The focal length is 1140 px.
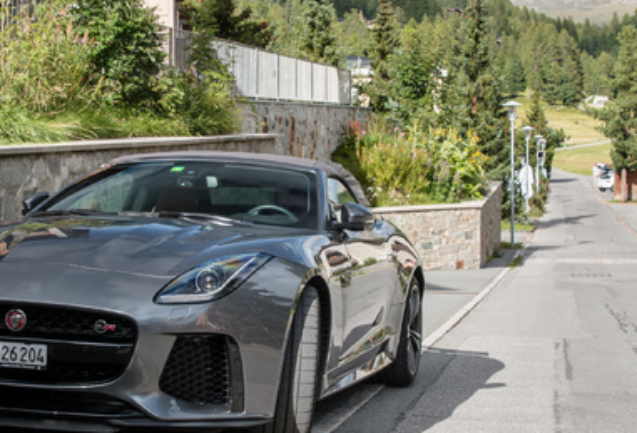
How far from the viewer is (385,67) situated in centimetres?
7010

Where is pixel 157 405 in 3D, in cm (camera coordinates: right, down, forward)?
(-66, 78, 468)

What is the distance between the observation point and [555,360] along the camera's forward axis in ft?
33.3

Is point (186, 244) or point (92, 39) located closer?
point (186, 244)

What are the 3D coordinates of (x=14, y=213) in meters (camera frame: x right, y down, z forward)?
(-2.44, -0.03, 9.06)

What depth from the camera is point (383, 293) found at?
22.9 feet

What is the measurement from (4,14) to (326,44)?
57.0 m

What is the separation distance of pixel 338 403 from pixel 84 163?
4441 millimetres

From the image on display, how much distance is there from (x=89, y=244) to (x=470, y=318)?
9925 mm

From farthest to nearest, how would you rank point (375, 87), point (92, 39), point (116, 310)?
point (375, 87)
point (92, 39)
point (116, 310)

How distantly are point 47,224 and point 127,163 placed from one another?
1.12 meters

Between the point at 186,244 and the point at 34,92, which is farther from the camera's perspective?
the point at 34,92

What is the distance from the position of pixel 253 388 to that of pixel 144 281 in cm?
66

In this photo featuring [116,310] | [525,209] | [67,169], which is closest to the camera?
[116,310]

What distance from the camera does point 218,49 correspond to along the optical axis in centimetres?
1894

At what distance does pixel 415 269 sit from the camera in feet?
26.3

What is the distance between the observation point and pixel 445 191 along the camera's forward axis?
2946cm

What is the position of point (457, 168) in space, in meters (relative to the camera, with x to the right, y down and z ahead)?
(3.61, -1.27, 30.00)

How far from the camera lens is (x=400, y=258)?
7550mm

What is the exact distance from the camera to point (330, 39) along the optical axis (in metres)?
68.5

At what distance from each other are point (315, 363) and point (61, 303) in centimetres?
133

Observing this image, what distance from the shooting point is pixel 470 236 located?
28.8m

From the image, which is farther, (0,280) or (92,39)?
(92,39)
